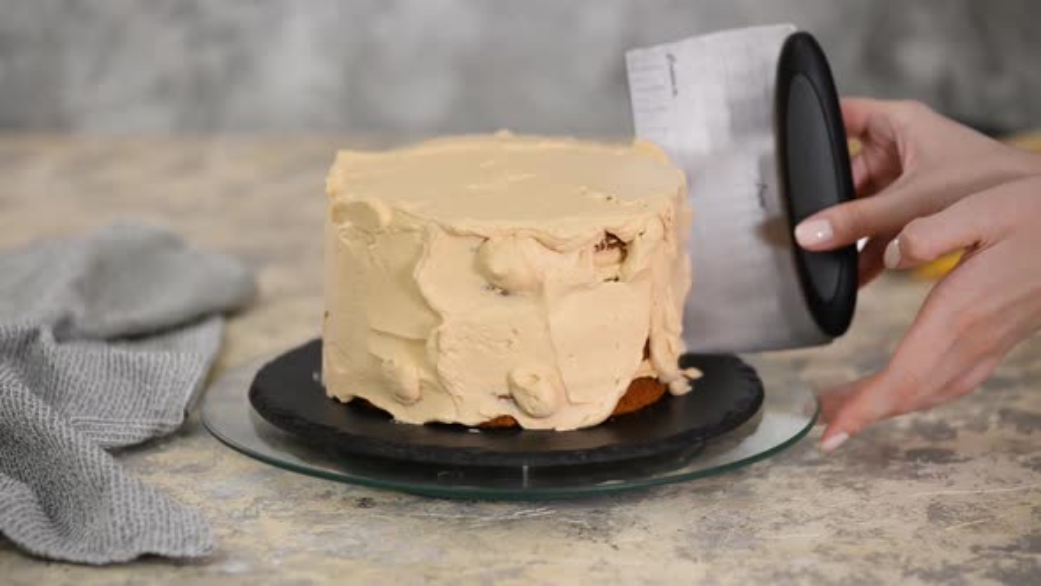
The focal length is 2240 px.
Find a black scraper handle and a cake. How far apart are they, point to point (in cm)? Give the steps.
Black scraper handle: pixel (814, 177), depth ~ 109.2 cm
Cake: pixel (507, 281), depth ~ 97.8 cm
Offset in the image plane ~ 15.8 cm
Depth offset = 109.2 - 97.8 = 11.4 cm
Straight-line distance = sqrt(offset in the image plane**2 + depth offset**2) = sqrt(15.8**2 + 11.4**2) = 19.5 cm
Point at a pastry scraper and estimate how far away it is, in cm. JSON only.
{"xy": [754, 180], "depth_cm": 113.4}
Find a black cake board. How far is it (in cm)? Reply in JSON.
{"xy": [507, 449], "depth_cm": 97.2}
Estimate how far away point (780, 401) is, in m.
1.075
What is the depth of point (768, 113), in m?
1.135
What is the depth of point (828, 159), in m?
1.088
